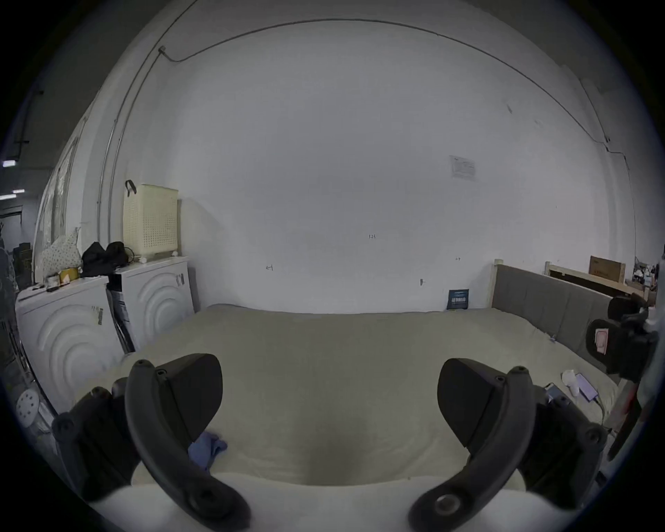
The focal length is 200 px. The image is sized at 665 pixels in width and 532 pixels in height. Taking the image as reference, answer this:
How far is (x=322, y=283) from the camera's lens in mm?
1211

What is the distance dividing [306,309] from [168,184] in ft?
4.94

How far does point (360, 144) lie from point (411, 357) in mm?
1189

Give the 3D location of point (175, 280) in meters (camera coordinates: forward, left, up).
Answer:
(0.980, 0.993, -0.084)

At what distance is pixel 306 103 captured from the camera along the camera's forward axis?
1.02 meters

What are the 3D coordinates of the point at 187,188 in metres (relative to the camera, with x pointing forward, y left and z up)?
(1.141, 1.095, 0.587)

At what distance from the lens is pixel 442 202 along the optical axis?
3.633 feet

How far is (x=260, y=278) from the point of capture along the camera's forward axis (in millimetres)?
1225

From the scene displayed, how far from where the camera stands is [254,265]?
1.21 meters

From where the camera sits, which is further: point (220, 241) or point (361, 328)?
point (220, 241)

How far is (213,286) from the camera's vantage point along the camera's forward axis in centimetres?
125.0

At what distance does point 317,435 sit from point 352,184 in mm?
1187

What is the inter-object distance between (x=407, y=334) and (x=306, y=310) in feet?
2.14

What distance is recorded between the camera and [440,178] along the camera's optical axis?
3.550ft

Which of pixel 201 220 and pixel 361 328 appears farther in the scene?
pixel 201 220

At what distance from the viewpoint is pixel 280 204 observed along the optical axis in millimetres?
1147

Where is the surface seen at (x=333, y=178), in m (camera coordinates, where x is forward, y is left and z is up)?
(1.110, -0.003, 0.535)

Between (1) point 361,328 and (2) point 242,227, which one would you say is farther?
(2) point 242,227

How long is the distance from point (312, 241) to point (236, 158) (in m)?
0.80

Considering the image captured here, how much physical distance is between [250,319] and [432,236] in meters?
1.22

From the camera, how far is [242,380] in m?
0.53
